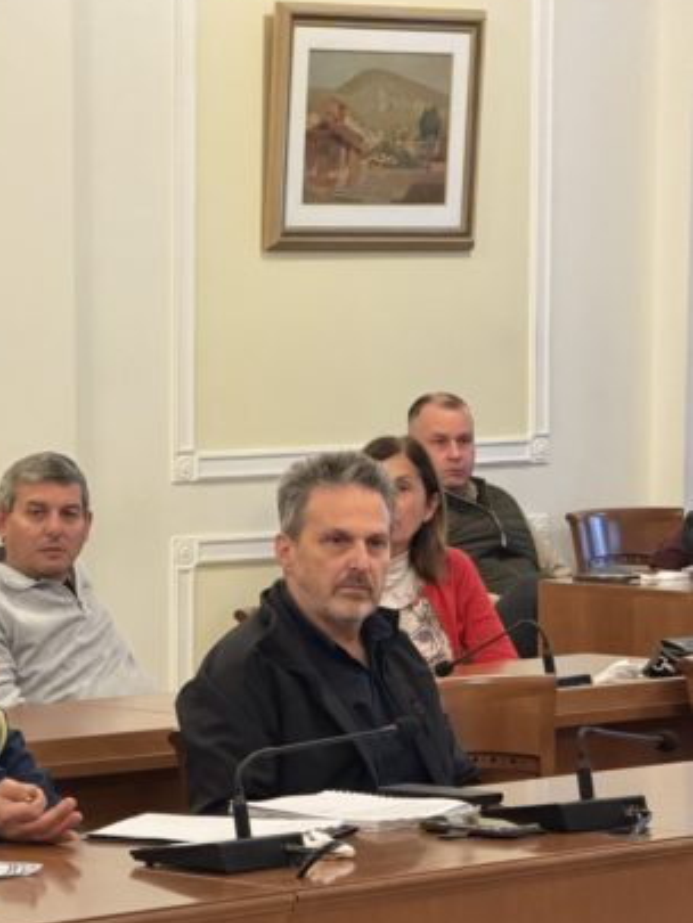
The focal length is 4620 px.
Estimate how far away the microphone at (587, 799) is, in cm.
654.3
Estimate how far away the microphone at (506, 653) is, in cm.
828.8
